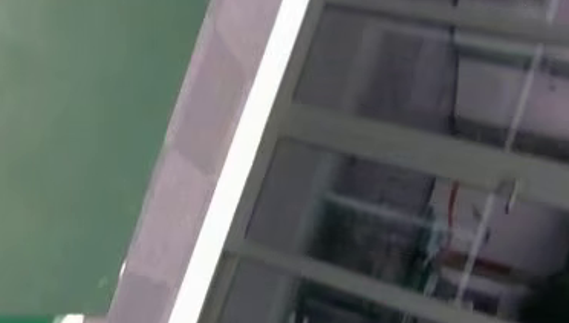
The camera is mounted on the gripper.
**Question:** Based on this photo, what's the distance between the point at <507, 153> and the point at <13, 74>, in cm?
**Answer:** 236 cm

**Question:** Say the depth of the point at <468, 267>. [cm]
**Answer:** 258 cm

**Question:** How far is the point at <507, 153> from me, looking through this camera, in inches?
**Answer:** 102 in

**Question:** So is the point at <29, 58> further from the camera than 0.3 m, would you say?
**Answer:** yep

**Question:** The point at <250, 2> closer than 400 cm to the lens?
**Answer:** yep

